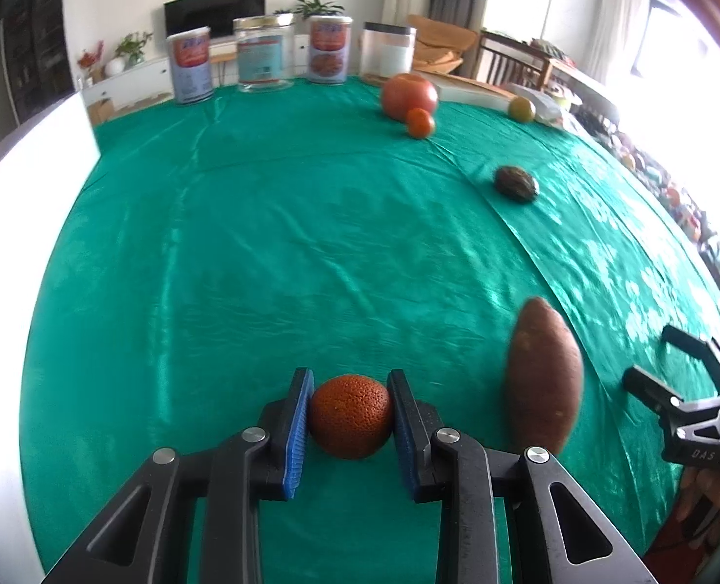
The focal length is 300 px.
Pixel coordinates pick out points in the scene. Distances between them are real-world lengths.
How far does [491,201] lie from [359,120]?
0.18 metres

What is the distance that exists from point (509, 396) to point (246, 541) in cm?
11.7

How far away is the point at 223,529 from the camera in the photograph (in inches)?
1.61

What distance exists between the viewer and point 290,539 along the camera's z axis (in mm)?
85

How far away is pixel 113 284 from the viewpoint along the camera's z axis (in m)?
0.14

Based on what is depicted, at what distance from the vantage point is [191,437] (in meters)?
0.10

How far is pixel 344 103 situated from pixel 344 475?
394 mm

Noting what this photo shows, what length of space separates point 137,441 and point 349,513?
9.8cm

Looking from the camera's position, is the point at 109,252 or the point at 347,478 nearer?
the point at 347,478

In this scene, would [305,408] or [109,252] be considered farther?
[109,252]

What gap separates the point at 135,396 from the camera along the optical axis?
0.11 meters

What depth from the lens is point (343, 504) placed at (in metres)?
0.10

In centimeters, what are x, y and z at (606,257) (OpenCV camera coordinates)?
(23.9, -3.5, 21.9)

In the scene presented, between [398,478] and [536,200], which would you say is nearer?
[398,478]

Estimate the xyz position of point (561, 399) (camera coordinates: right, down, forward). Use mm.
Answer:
(83, 43, 98)

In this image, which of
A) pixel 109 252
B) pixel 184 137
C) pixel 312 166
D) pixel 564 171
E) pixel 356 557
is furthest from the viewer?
pixel 564 171

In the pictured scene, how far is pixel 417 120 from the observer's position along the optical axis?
0.27 m

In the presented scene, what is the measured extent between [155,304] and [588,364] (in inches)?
10.23

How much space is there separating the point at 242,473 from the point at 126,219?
218 millimetres

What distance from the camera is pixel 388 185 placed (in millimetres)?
225

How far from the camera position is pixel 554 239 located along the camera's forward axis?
216mm

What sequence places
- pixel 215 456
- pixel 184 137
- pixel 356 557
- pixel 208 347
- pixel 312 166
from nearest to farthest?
pixel 215 456 < pixel 356 557 < pixel 208 347 < pixel 312 166 < pixel 184 137

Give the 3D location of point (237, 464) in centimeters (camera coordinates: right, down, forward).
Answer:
(-3.0, 4.2, 6.1)
